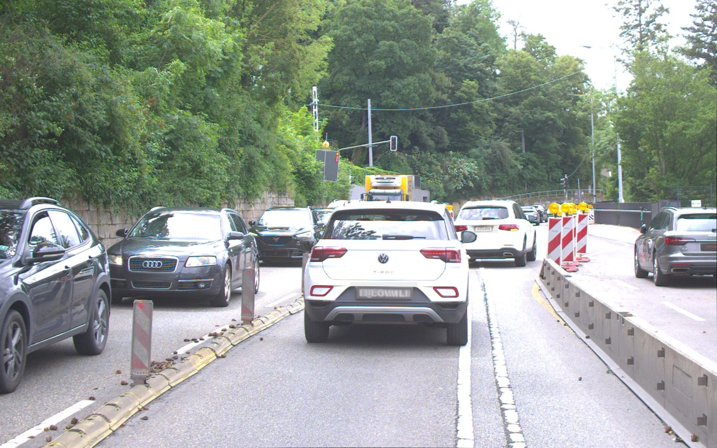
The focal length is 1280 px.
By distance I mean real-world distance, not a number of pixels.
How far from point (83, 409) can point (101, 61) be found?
54.3 feet

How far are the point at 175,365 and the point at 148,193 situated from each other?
17.8 m

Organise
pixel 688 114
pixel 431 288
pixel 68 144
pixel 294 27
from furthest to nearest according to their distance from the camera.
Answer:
1. pixel 688 114
2. pixel 294 27
3. pixel 68 144
4. pixel 431 288

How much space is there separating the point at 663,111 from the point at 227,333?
159 feet

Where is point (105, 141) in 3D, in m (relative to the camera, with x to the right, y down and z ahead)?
(-4.87, -1.51, 24.85)

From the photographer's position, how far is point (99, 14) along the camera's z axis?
97.7 ft

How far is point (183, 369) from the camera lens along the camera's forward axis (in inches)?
445

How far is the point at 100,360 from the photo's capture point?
39.8 ft

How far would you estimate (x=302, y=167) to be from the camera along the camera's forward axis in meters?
56.8

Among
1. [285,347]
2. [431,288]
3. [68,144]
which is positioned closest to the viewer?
[431,288]

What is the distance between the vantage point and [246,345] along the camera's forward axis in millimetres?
13459

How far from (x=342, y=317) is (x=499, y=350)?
1962 mm

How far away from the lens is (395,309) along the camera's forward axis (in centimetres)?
1271

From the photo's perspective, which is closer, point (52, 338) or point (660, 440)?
point (660, 440)

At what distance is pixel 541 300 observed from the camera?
20535 millimetres

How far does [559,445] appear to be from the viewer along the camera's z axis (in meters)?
8.38

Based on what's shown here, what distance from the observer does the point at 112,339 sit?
1269cm

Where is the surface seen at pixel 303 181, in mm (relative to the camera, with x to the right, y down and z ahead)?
(-2301, -1661, 55751)

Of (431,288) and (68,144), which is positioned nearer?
(431,288)

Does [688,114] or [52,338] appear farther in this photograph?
[688,114]

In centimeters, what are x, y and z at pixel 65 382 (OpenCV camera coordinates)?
(-245, 136, 1081)

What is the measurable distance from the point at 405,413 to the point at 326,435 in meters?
1.15

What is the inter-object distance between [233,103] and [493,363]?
3059 cm
